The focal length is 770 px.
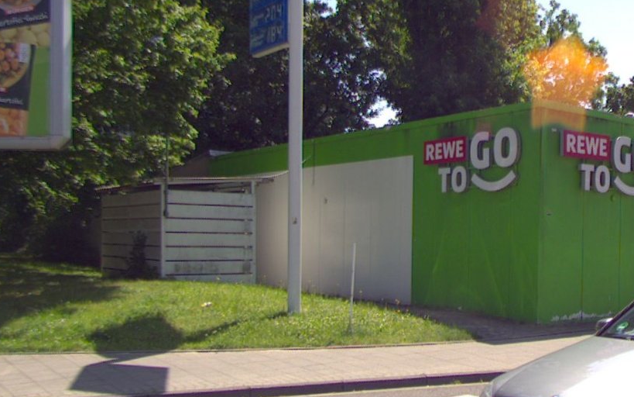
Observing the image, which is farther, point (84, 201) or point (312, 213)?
point (84, 201)

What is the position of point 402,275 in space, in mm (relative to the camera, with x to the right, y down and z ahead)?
(1832, 1559, 16090)

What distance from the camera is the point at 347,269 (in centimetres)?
1794

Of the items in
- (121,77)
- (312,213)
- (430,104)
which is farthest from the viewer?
(430,104)

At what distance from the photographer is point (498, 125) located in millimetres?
13735

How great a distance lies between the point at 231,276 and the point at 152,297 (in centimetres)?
462

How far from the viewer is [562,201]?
13051 mm

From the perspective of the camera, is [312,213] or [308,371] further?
[312,213]

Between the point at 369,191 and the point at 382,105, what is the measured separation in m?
12.4

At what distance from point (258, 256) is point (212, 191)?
2.55 m

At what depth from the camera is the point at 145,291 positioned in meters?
14.0

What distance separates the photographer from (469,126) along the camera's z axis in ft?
47.4

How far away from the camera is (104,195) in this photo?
2072 cm

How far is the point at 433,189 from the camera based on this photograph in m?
15.3

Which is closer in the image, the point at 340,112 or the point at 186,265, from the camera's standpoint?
the point at 186,265

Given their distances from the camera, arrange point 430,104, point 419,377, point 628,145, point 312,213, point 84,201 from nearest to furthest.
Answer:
point 419,377 → point 628,145 → point 312,213 → point 84,201 → point 430,104

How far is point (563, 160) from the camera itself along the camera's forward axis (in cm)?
1309

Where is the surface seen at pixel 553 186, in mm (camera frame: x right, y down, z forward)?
(4122, -214, 12988)

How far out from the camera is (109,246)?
66.3ft

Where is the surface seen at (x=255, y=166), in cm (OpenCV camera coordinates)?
(-164, -84, 2217)

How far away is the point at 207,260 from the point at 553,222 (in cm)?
806

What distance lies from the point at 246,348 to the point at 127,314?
7.89 ft

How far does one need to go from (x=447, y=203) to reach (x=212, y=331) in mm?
5729
